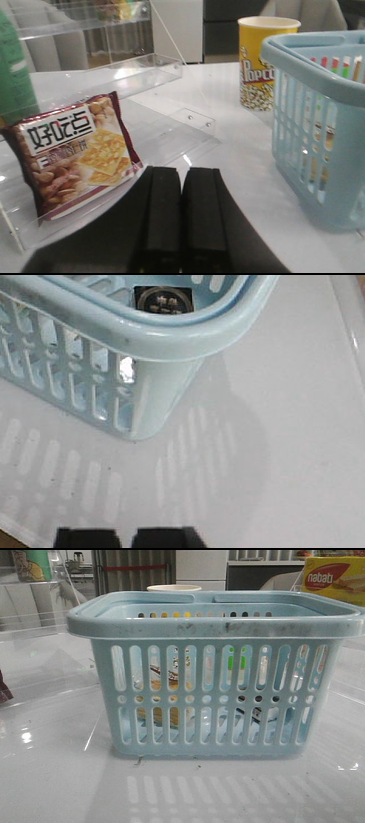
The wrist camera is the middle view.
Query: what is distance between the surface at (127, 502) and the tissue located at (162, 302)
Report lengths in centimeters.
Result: 18.1 cm.
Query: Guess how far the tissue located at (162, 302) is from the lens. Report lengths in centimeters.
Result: 48.7 cm.
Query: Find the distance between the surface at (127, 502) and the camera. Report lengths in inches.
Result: 16.7 in.
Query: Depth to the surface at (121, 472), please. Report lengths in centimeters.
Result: 43.5 cm.
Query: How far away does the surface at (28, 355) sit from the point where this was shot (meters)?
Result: 0.392 m.
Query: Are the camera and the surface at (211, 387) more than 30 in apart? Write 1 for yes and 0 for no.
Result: 0
